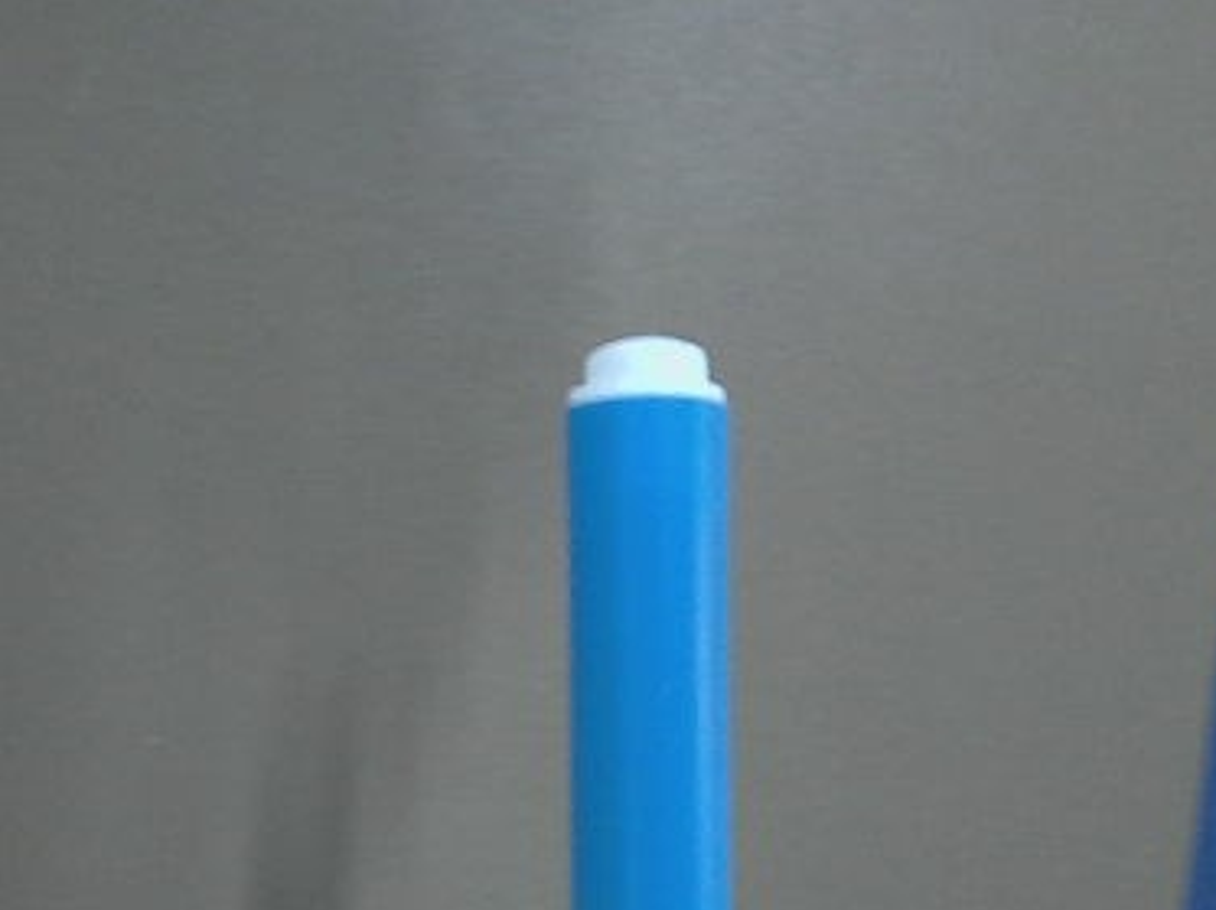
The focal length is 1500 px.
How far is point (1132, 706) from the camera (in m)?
0.273
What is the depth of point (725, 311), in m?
0.266
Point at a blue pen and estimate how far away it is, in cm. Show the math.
Pixel: (643, 409)
Opposite edges: (575, 845), (729, 844)
Span in the image = √((729 − 575)² + (845 − 844)²) = 154 px
True span ≈ 1.4 cm
Depth = focal length × true span ÷ span in the image = 1500 × 1.4 ÷ 154 = 13.6 cm
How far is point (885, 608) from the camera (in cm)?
26.8
